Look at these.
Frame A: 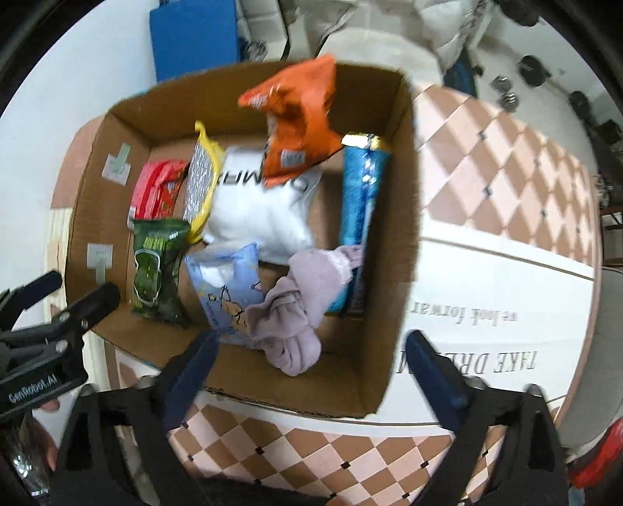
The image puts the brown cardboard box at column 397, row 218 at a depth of 0.17 metres.
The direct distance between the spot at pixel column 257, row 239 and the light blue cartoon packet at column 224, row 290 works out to 0.05 metres.
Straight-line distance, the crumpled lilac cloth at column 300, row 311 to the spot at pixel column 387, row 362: 0.07 metres.
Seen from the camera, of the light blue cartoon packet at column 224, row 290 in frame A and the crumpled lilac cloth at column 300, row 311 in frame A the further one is the light blue cartoon packet.
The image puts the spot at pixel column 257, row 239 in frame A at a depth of 0.20 metres.
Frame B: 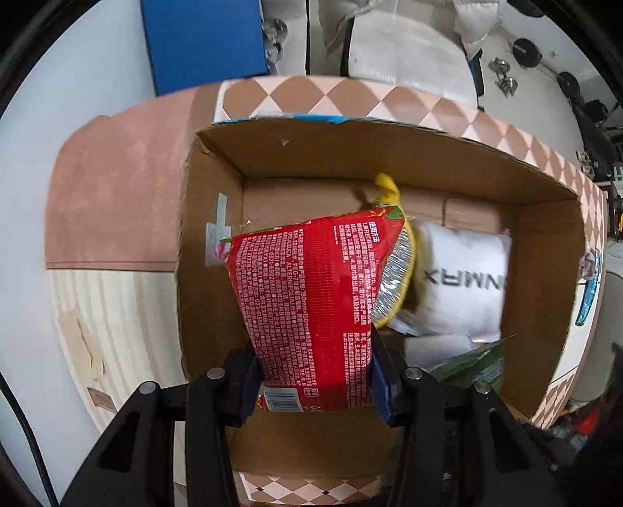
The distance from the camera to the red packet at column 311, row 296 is 0.08 metres.
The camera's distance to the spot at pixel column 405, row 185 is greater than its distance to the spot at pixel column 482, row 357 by 0.10 metres.
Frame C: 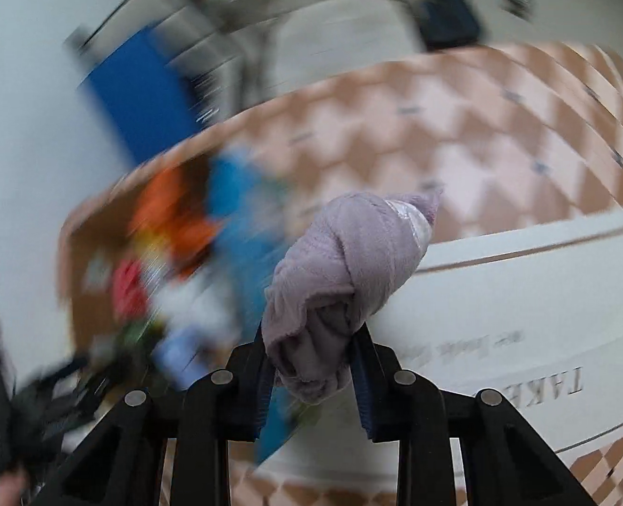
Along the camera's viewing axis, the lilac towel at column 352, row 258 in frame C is 0.10 metres out.
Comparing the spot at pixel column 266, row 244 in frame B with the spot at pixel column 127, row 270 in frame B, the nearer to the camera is the spot at pixel column 266, row 244 in frame B.
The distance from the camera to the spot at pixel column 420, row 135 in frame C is 0.26 metres.
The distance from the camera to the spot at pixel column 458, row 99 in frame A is 0.23 metres.
